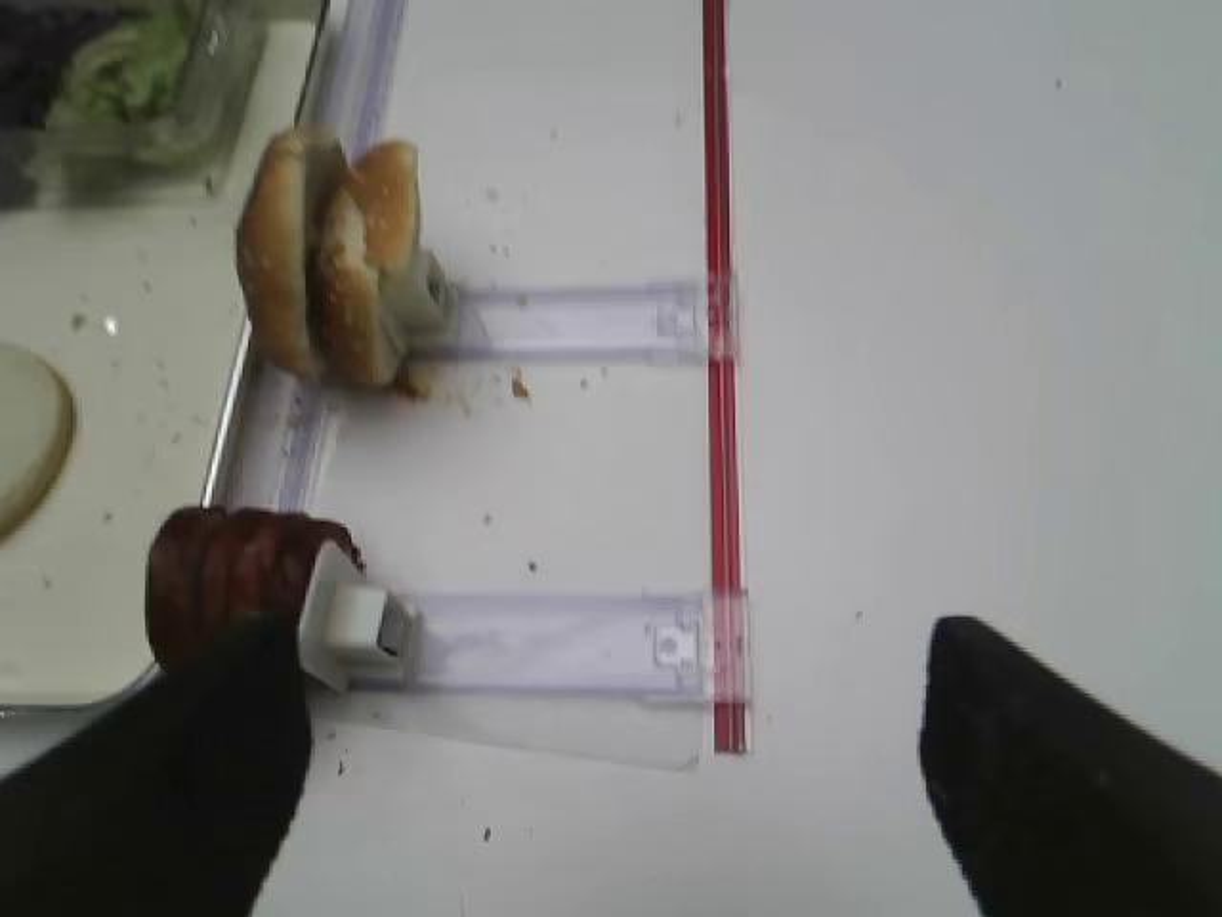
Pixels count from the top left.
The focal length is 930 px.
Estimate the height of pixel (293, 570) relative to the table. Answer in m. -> Its height is 0.061 metres.
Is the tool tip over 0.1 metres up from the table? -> yep
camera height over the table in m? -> It's 0.319 metres up.
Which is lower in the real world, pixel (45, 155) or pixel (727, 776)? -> It's pixel (727, 776).
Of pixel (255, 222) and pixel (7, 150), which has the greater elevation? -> It's pixel (255, 222).
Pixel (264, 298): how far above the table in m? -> It's 0.078 metres up.
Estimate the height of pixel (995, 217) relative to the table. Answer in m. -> Its height is 0.000 metres.
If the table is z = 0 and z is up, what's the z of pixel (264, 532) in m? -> It's 0.062 metres up.
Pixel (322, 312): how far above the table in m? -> Its height is 0.067 metres.
